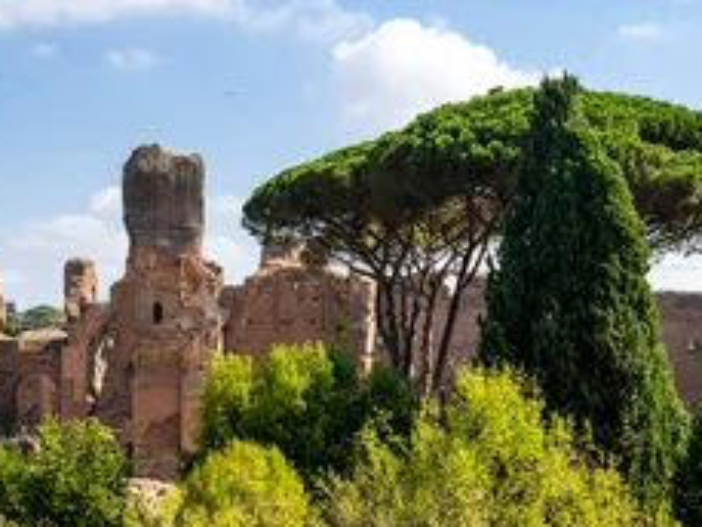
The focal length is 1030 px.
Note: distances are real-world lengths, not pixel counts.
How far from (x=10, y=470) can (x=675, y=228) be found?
15188 mm

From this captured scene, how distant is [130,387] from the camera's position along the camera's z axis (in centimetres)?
2537

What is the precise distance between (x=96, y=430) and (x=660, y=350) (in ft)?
26.4

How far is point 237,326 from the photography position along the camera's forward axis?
124 ft

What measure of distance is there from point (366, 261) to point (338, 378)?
7936 mm

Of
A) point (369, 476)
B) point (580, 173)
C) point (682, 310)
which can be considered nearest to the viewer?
point (369, 476)

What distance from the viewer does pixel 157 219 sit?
2443 cm

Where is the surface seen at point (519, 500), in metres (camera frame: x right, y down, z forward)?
(1.84, 2.69, 12.21)

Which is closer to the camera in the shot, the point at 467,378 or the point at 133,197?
the point at 467,378

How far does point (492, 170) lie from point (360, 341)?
560 inches

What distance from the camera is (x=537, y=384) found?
15.3 meters

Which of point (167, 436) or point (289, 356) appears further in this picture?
point (167, 436)

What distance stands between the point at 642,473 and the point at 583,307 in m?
2.33

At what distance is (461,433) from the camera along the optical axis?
41.5 ft

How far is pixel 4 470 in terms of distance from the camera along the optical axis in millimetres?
12066

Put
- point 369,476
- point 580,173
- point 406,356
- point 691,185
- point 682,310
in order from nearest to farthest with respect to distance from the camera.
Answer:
point 369,476
point 580,173
point 691,185
point 406,356
point 682,310

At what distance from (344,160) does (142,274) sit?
5.51 m

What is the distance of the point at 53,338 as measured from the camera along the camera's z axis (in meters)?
42.9

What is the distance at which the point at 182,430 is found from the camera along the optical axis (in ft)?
81.4

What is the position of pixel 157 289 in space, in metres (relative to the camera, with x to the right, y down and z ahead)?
(-4.66, 0.64, 24.56)

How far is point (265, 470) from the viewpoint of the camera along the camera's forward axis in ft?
42.6

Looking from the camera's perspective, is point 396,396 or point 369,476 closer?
point 369,476

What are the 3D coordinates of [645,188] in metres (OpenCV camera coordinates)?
(5.44, -1.41, 21.02)
